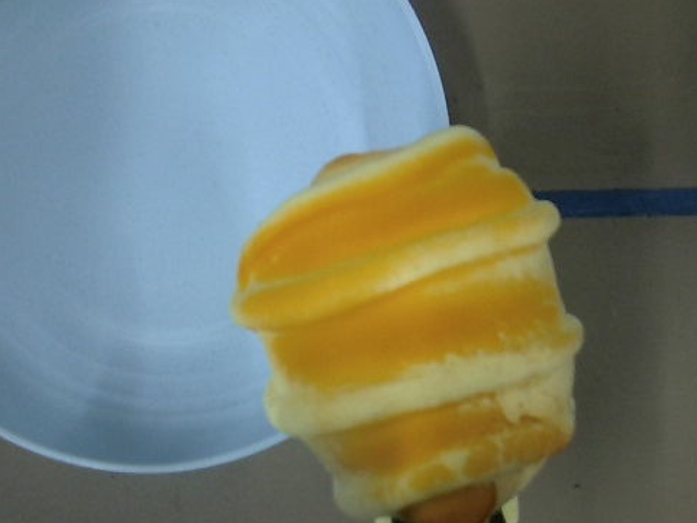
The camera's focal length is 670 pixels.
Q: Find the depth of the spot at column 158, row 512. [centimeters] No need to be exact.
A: Approx. 27 cm
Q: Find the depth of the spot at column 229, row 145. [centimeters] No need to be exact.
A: Approx. 25 cm
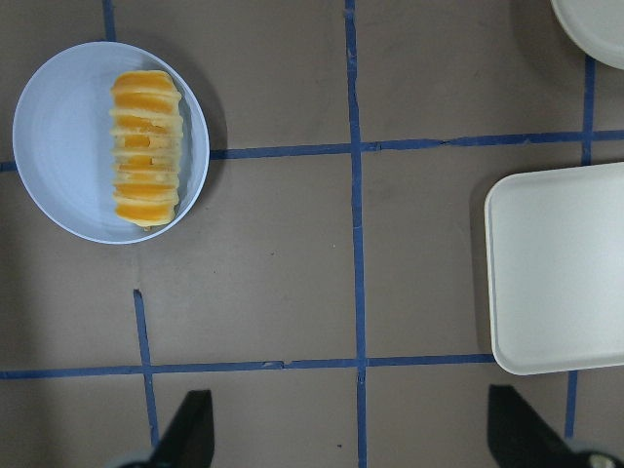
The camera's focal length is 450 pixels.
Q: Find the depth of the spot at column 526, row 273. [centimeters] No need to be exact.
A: Approx. 48 cm
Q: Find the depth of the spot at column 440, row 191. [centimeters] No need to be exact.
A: Approx. 47 cm
